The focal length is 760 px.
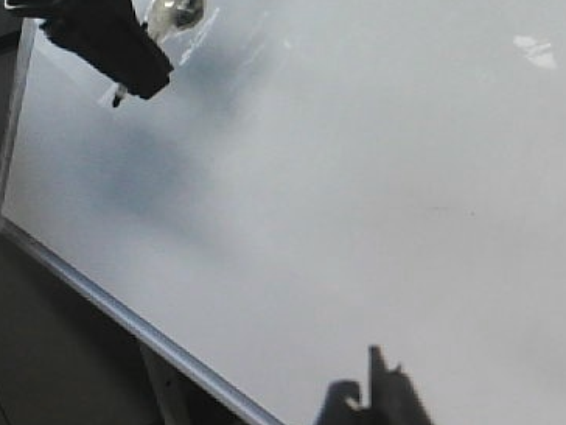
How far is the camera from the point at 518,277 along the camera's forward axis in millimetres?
426

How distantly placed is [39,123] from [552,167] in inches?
21.26

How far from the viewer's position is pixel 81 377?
3.936 ft

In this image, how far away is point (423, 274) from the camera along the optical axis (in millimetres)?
472

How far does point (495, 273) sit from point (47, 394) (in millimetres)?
898

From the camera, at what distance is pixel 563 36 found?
16.03 inches

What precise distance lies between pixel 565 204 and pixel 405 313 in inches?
5.03

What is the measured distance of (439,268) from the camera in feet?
1.522

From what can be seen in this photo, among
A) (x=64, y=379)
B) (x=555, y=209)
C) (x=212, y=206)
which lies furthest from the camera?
(x=64, y=379)

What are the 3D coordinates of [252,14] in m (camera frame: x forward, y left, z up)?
(0.576, 0.022, 0.146)

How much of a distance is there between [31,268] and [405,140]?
2.379 feet

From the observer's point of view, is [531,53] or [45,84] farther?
[45,84]

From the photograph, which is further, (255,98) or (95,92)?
(95,92)

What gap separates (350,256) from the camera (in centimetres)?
51.4

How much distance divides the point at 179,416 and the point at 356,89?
84.2 cm

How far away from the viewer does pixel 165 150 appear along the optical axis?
2.135 feet

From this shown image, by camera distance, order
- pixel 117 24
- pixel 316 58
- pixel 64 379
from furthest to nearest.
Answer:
pixel 64 379 > pixel 316 58 > pixel 117 24

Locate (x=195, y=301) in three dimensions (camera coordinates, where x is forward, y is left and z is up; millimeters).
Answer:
(628, 70, -72)

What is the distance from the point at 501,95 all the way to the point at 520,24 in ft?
0.134

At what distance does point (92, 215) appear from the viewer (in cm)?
72.7

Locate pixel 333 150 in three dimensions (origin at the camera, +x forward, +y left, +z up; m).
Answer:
(0.524, -0.035, 0.043)

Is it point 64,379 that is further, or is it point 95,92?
point 64,379

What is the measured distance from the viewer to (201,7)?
504 mm
